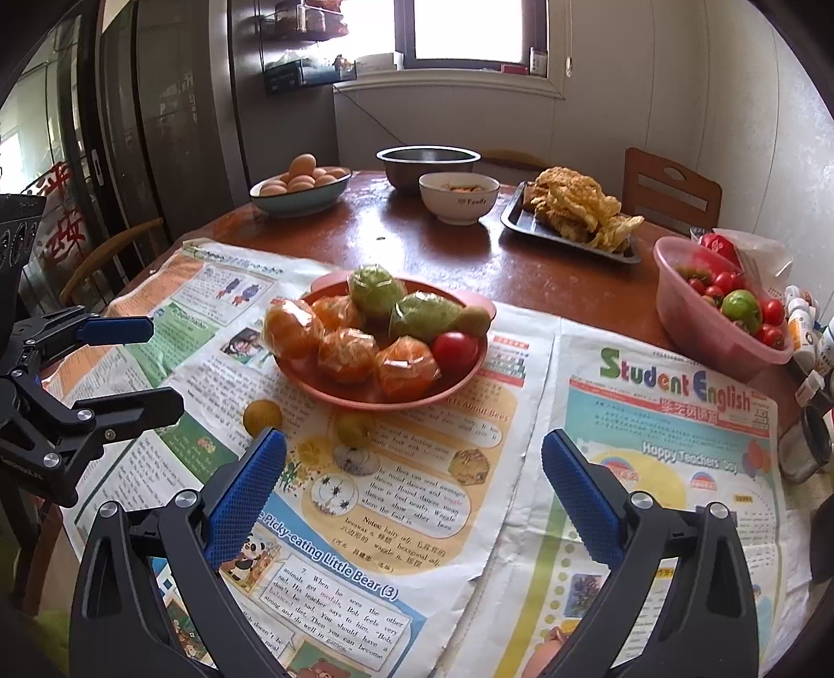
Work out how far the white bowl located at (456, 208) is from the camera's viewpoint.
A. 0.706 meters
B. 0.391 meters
B
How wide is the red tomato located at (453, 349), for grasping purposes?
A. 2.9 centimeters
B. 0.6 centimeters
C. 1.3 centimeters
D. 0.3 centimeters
A
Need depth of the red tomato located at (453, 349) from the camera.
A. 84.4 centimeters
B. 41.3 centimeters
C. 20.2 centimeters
C
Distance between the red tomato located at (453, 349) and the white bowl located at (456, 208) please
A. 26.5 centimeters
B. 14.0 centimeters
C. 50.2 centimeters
A
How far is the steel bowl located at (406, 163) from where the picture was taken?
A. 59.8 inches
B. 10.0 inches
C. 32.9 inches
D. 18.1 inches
D
